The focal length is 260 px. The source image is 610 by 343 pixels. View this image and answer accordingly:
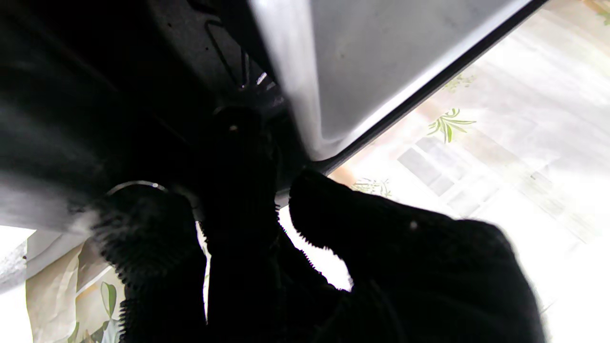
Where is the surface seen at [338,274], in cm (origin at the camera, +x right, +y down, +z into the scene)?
(6.5, 16.5, 42.7)

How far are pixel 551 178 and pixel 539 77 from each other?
8.74 inches

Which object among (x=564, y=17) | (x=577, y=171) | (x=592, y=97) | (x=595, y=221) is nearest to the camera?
(x=595, y=221)

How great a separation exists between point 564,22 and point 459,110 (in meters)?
0.336

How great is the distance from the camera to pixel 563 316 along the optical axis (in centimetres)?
35.2

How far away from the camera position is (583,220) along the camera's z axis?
0.388 metres

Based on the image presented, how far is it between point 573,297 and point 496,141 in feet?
0.839

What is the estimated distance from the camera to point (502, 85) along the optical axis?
0.508 meters

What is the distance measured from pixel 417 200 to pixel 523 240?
0.526ft

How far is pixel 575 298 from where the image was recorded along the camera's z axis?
0.356 meters

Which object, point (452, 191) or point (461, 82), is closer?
point (452, 191)

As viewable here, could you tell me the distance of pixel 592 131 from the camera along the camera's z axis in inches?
17.57

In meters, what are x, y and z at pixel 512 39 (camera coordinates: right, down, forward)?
(0.457, -0.287, 0.549)

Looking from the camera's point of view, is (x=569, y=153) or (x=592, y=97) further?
(x=592, y=97)

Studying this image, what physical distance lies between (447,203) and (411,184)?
64 mm

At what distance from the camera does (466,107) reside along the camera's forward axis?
49.4 cm

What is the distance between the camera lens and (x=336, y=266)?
432 millimetres

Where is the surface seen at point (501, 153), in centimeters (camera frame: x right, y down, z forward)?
(35.2, -3.6, 44.8)

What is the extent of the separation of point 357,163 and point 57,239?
0.677 meters

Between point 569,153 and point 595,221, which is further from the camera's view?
point 569,153

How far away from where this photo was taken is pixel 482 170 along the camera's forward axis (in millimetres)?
441

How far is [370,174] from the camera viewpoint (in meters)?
0.477

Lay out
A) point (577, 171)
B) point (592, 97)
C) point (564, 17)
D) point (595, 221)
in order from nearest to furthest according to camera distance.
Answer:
point (595, 221) < point (577, 171) < point (592, 97) < point (564, 17)
